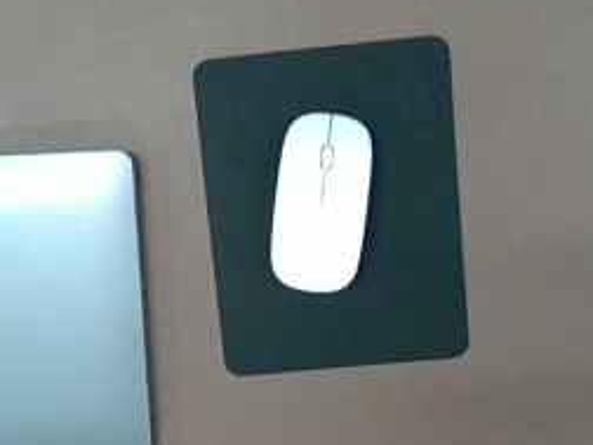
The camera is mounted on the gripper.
[request] Actual length of the small glossy white oval mouse, please. Use inches. Just the number.
[reply] 4.4
[request] Looking at the small glossy white oval mouse, how wide is it? Use inches. Just the number.
[reply] 2.3
[request] What's the distance from my viewpoint to the small glossy white oval mouse? Use inches. Just the number.
[reply] 22.8
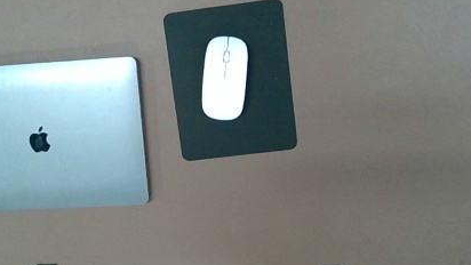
[request] What's the distance from my viewpoint to the small glossy white oval mouse? Use inches. Just the number.
[reply] 23.6
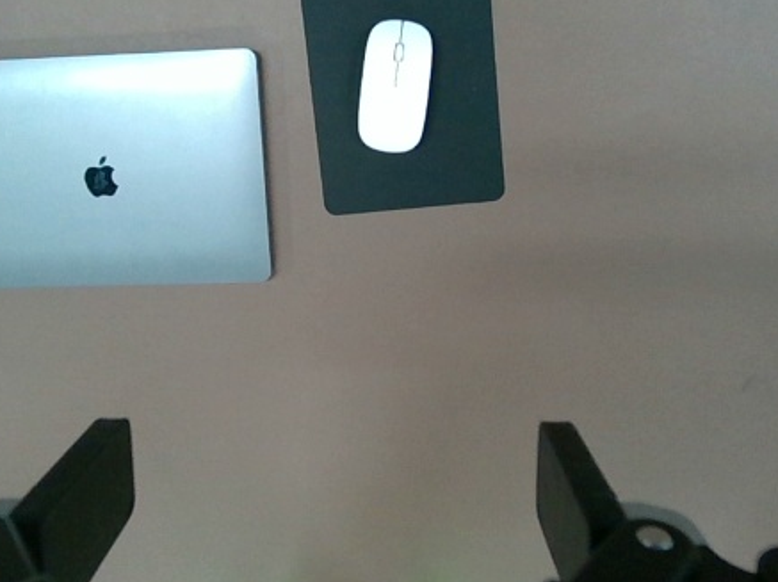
[request] What's the distance from my viewpoint to the small glossy white oval mouse? Use inches. Just the number.
[reply] 23.5
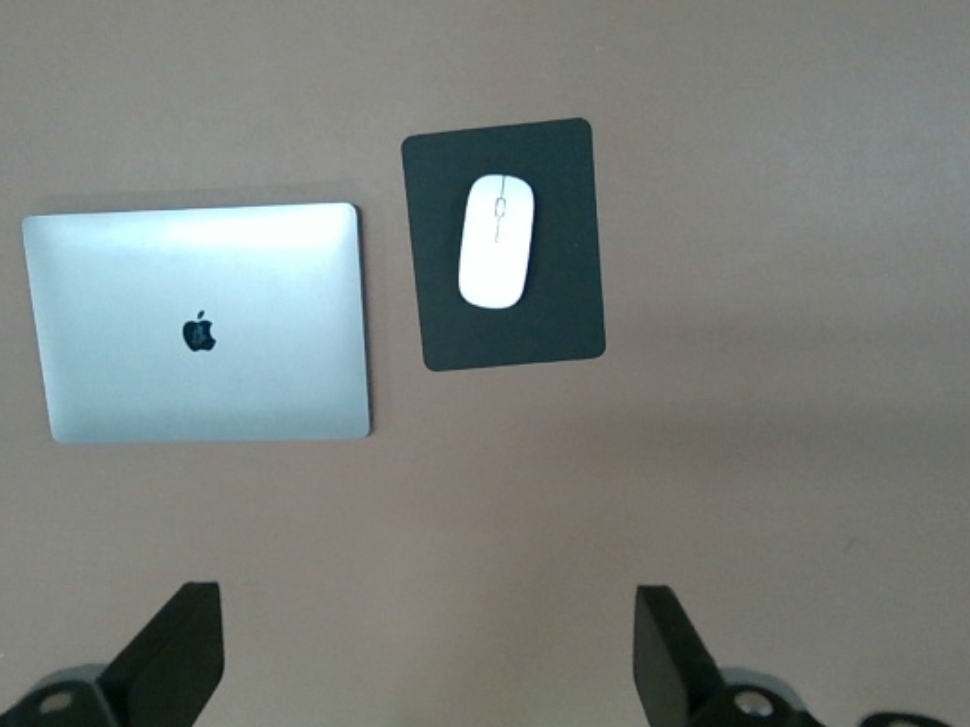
[request] What's the distance from my viewpoint to the small glossy white oval mouse at (499, 203)? Use inches. Just the number.
[reply] 23.7
